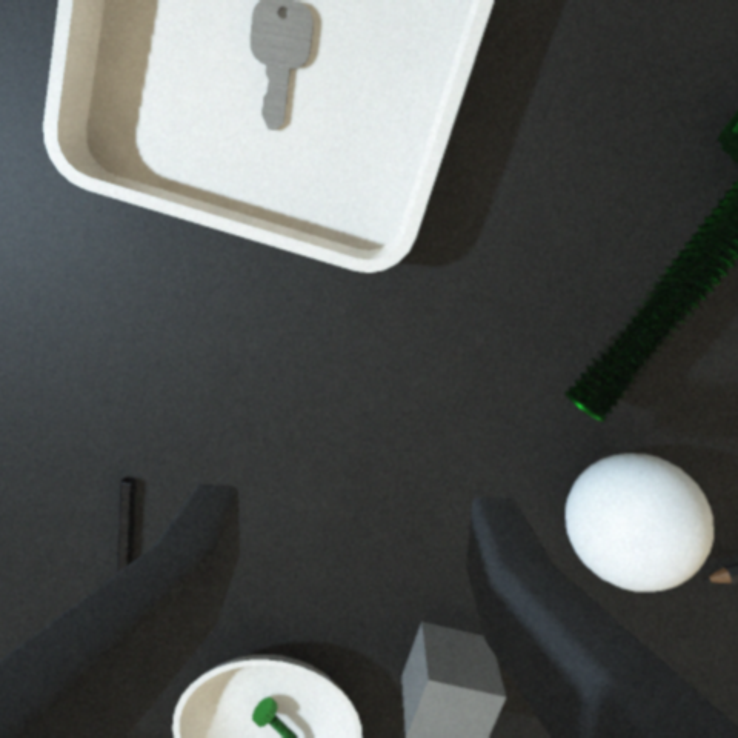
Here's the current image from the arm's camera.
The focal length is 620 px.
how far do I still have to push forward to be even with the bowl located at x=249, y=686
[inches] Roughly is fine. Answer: That'd be 6 in.
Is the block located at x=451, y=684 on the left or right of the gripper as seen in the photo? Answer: Confirmed: right.
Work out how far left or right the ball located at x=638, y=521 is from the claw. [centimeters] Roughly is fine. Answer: For the ball located at x=638, y=521: 11 cm right.
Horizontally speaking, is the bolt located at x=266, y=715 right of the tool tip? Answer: no
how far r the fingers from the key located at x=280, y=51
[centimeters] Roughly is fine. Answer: My estimate: 18 cm.
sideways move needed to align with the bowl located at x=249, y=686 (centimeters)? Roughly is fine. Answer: Probably 6 cm left.
